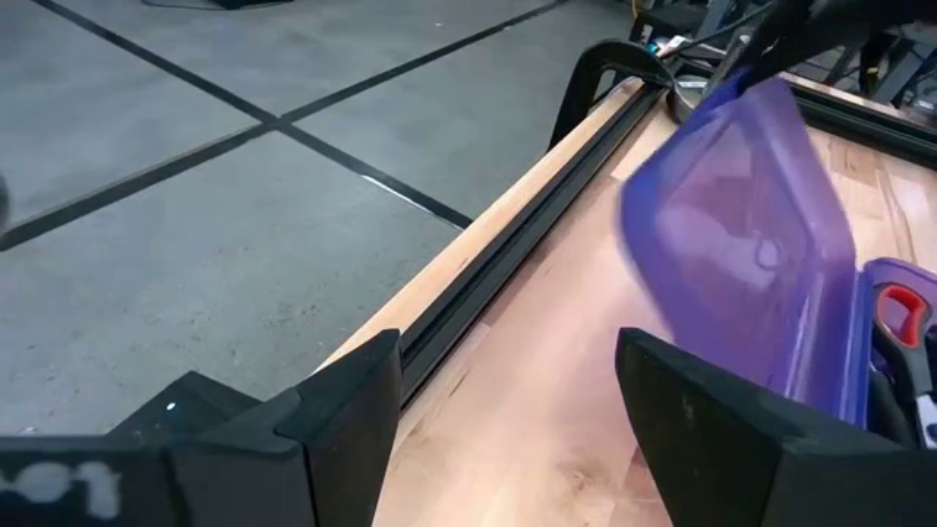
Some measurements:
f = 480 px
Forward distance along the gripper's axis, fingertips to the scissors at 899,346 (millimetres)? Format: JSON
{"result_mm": 126}
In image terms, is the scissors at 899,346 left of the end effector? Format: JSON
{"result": false}
